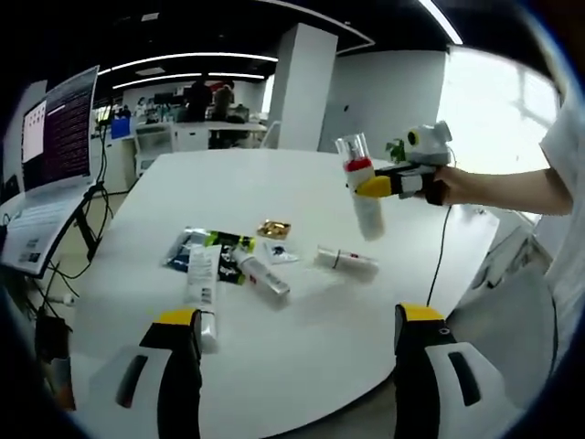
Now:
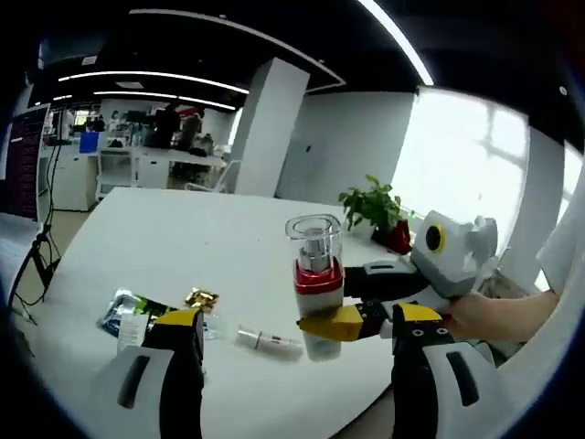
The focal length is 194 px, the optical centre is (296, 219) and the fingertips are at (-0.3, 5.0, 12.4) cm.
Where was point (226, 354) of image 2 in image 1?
[306, 274]
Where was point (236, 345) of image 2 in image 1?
[314, 266]
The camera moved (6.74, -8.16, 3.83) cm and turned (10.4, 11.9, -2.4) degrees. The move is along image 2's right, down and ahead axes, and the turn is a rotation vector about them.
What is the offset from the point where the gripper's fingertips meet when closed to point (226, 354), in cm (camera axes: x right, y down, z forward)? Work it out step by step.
In image 1: (306, 274)
Lens distortion: too large to triangulate
Depth by eye: about 25.8 cm
Right of the camera: about -12.1 cm
Down from the camera: about 23.2 cm
Offset = (right, down, depth) - fingertips = (-12.1, 23.2, 25.8) - (-0.3, 5.0, 12.4) = (-11.8, 18.2, 13.4) cm
Between the fingers? no
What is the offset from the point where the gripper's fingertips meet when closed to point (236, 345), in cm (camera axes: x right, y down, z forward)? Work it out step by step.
In image 1: (314, 266)
Lens distortion: too large to triangulate
Depth by eye: about 28.4 cm
Right of the camera: about -10.8 cm
Down from the camera: about 22.7 cm
Offset = (right, down, depth) - fingertips = (-10.8, 22.7, 28.4) - (-0.3, 5.0, 12.4) = (-10.5, 17.7, 16.0) cm
Between the fingers? no
